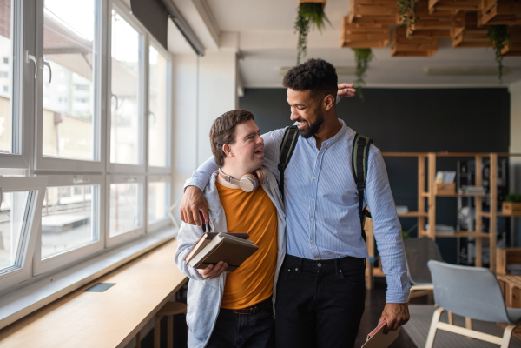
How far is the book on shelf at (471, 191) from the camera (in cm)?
558.6
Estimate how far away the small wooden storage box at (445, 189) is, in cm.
533.6
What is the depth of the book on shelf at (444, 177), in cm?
542.2
